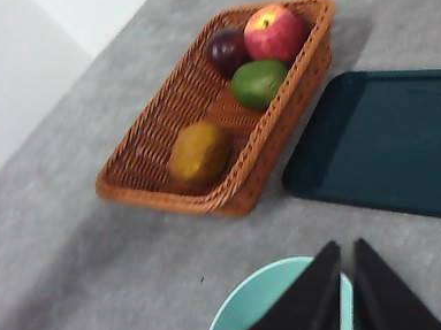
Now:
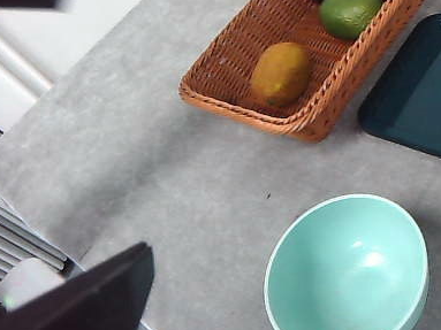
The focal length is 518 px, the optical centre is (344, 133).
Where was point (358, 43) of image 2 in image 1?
[269, 111]
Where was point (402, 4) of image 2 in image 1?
[307, 68]
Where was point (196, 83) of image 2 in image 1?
[113, 177]
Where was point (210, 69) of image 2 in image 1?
[126, 161]
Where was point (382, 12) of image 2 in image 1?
[289, 78]
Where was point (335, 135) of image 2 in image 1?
[263, 204]
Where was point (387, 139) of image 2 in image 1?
[314, 199]
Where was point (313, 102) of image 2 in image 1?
[232, 176]
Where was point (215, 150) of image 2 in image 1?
[143, 242]
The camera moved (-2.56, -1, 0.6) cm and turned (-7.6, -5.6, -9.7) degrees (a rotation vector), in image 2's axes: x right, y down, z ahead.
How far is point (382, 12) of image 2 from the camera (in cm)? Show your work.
Match in image 1: (289, 78)
Lens distortion: small
Without the rotation = (289, 78) rotated by (7.6, 5.6, 9.7) degrees = (355, 3)
Parallax in x = 355 − 382 = -27 px
Pixels from centre = 355 − 344 = 11 px
Depth = (focal length × move right − pixels from centre × move ahead) ÷ parallax = (518 × (-2.56) − 11 × 0.6) ÷ (-27) = (-1326.08 − 6.6) ÷ (-27) = -1332.68 ÷ (-27) = 49.4 cm
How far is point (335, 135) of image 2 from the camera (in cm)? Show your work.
Match in image 1: (263, 204)
Lens distortion: small
Without the rotation = (263, 204) rotated by (7.6, 5.6, 9.7) degrees = (310, 125)
Parallax in x = 310 − 335 = -25 px
Pixels from centre = 310 − 344 = -34 px
Depth = (focal length × move right − pixels from centre × move ahead) ÷ parallax = (518 × (-2.56) − (-34) × 0.6) ÷ (-25) = (-1326.08 − (-20.4)) ÷ (-25) = -1305.68 ÷ (-25) = 52.2 cm
